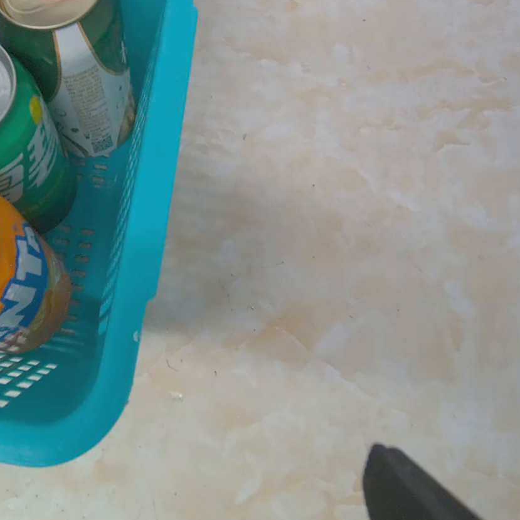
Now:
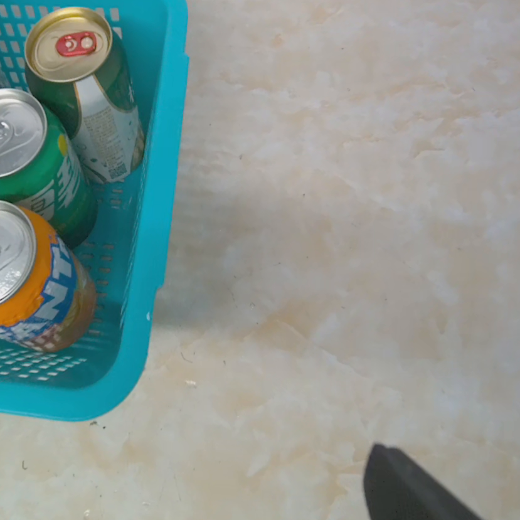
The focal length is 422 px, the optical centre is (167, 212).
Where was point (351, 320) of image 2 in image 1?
[359, 332]
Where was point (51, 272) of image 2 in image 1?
[14, 273]
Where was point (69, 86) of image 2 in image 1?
[47, 34]
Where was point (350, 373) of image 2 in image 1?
[355, 391]
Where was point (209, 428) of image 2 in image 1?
[194, 447]
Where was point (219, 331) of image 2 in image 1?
[211, 337]
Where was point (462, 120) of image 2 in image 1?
[491, 112]
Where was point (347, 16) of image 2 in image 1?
out of view
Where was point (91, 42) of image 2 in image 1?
out of view
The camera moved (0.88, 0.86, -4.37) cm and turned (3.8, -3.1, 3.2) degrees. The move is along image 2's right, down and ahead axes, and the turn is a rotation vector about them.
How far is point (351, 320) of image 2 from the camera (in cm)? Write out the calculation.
Same point in image 1: (359, 332)
Lens distortion: small, but non-square pixels can throw off triangulation
Depth ≈ 29.1 cm
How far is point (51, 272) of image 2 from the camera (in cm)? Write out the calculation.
Same point in image 1: (14, 273)
Lens distortion: small
Without the rotation = (14, 273) rotated by (-3.8, 3.1, -3.2) degrees = (42, 308)
Disparity in y = 308 − 272 = 36 px
Pixels from centre = 308 − 212 = 96 px
Depth = (focal length × move down − pixels from centre × move ahead) ÷ disparity = (422 × 0.86 − 96 × (-4.37)) ÷ 36 = (362.92 − (-419.52)) ÷ 36 = 782.44 ÷ 36 = 21.7 cm
